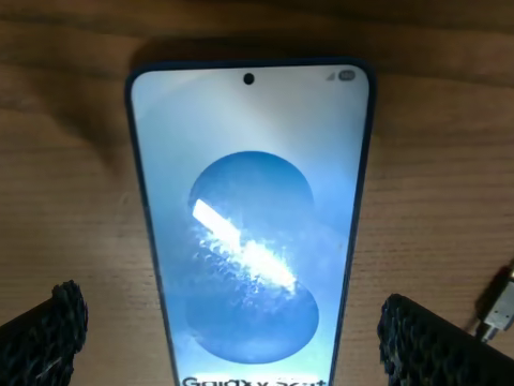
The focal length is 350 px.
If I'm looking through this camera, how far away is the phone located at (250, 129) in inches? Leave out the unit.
4.4
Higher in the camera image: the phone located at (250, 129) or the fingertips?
the phone located at (250, 129)
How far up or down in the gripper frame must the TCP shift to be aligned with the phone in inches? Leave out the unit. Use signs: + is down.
-1.6
